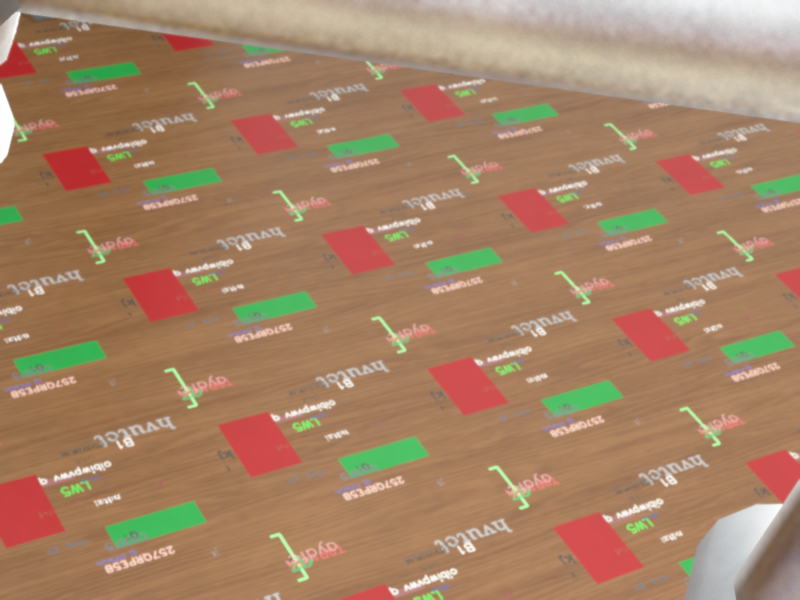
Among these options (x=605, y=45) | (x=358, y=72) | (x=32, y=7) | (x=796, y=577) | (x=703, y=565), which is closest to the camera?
(x=605, y=45)

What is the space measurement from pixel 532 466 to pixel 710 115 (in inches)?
36.48

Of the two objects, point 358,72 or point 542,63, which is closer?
point 542,63

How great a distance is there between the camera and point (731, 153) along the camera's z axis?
8.717 feet

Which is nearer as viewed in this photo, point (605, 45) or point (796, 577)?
point (605, 45)

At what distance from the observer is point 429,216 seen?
2.404 metres

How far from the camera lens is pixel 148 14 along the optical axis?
0.626 m

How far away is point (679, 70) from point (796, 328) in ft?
5.891

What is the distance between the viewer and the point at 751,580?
78.4 cm

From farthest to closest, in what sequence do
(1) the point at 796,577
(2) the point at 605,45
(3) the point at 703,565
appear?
(3) the point at 703,565
(1) the point at 796,577
(2) the point at 605,45

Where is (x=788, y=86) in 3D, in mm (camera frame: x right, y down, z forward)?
(137, -75, 592)

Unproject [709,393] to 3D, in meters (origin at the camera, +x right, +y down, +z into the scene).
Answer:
(0.403, 0.122, 2.194)

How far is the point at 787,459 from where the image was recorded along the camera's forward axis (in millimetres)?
2117

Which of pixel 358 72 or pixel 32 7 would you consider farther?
pixel 358 72

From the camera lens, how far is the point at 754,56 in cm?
58.6

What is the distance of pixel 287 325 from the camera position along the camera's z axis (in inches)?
85.50

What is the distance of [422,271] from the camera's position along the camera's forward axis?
230.2cm

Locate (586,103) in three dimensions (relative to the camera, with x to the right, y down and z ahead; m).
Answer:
(0.300, -0.316, 2.708)

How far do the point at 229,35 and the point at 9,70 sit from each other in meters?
1.983

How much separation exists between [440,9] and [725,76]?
103mm

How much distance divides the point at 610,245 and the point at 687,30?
6.040ft

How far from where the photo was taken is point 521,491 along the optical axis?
6.568 ft
